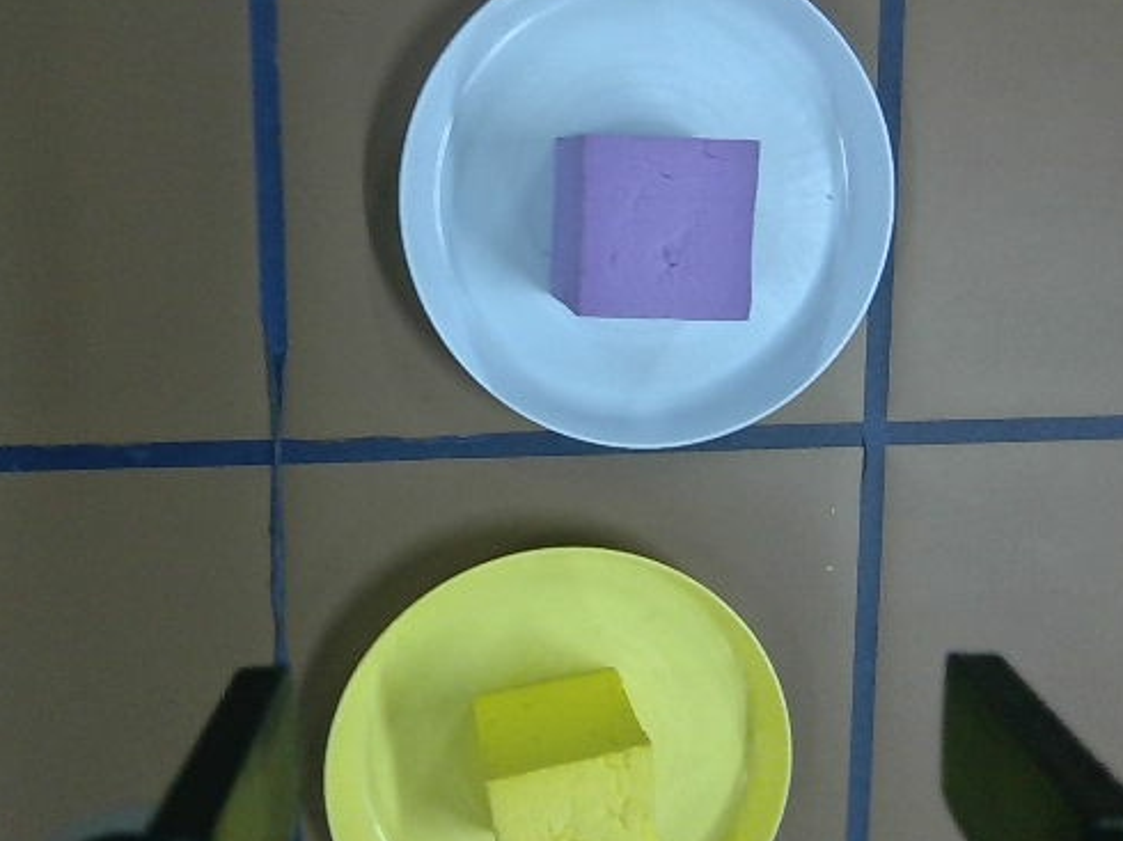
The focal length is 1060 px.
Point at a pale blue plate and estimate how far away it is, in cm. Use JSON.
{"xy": [482, 186], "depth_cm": 40.8}
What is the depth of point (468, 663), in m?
0.43
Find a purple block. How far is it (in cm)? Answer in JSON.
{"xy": [654, 225], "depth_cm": 35.9}
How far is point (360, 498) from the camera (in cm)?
42.5
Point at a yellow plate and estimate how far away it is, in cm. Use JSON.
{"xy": [390, 711], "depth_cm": 43.0}
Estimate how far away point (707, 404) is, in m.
0.43
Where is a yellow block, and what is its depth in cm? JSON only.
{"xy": [560, 759], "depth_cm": 39.4}
